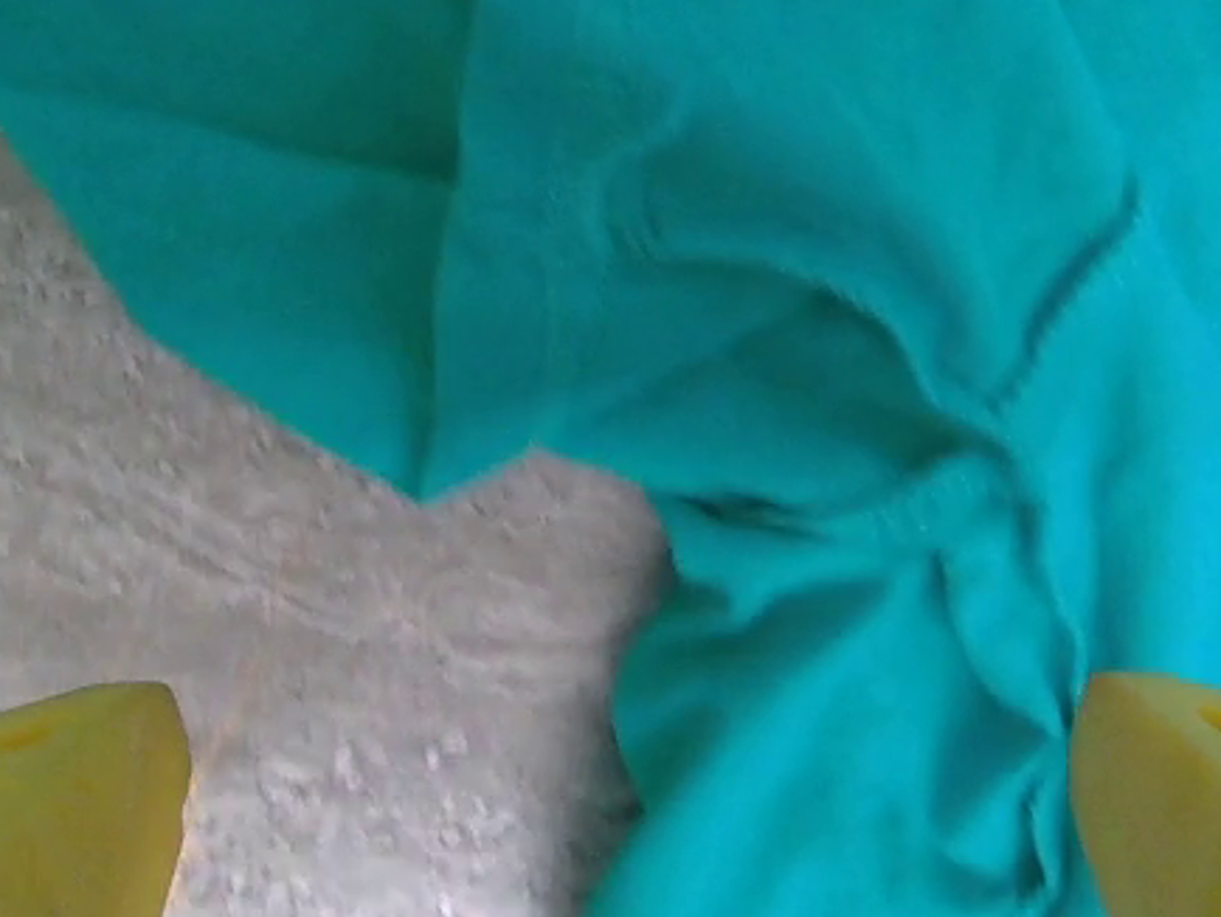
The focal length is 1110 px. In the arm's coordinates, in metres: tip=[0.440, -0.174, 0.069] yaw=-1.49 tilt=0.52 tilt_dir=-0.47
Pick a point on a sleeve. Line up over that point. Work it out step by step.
Sleeve: at (203, 125)
Where the gripper would land: (511, 595)
Gap right in the image: about -0.037 m
Gap up in the image: about 0.057 m
Image right, in the arm's axes = (cos(yaw), sin(yaw)) = (cos(-1.49), sin(-1.49)) = (0.081, -0.997)
Image up, in the arm's axes = (-sin(yaw), cos(yaw)) = (0.997, 0.081)
Move = gap right * image right + gap up * image up = -0.037 * (0.081, -0.997) + 0.057 * (0.997, 0.081) = (0.054, 0.042) m
Target = tip + move = (0.440, -0.174) + (0.054, 0.042) = (0.494, -0.132) m
Length of the move = sqrt(0.054^2 + 0.042^2) = 0.068 m
Lined up before the move (within 0.02 m)? 0.068 >= 0.02, so no
